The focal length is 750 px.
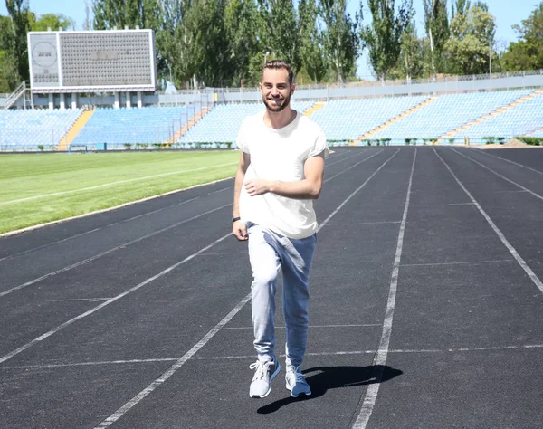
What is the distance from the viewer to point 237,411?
4645 mm

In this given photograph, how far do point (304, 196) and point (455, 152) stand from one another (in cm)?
4323

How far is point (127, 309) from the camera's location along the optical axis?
7664 mm

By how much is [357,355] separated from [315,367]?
438mm

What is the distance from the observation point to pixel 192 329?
6750 mm

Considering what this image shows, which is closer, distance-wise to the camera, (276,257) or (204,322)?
(276,257)

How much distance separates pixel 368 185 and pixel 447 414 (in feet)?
63.1

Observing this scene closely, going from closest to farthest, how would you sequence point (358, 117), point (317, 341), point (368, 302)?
point (317, 341) → point (368, 302) → point (358, 117)

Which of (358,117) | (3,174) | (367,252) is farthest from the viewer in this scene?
(358,117)

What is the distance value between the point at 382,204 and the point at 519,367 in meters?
12.3

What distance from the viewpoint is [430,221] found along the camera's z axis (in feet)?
45.9

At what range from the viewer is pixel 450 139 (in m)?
62.5

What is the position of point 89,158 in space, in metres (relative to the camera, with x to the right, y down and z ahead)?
(-12.54, -3.83, 51.25)

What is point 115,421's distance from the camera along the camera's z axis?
14.9 feet

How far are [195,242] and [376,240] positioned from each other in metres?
3.03

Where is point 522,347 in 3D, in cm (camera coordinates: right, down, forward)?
(196, 103, 582)

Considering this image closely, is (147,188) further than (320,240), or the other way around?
(147,188)

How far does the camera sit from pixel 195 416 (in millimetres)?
4566

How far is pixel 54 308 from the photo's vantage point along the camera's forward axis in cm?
788

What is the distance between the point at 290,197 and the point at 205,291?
4.10m

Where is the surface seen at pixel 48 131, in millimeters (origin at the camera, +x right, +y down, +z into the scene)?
(-23511, -8727, 78562)

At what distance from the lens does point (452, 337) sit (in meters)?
6.20

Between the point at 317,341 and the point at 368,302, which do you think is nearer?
the point at 317,341
